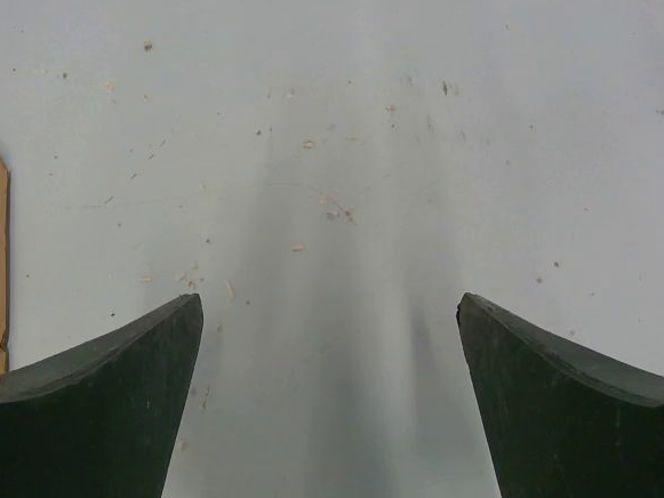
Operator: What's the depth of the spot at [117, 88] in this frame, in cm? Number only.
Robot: 30.9
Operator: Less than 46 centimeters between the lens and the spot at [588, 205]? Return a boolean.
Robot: true
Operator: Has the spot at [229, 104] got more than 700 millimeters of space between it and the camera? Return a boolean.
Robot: false
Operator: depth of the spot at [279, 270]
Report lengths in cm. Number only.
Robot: 23.5
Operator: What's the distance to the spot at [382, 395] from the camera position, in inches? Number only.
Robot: 8.0
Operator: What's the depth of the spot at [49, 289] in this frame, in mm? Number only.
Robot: 238
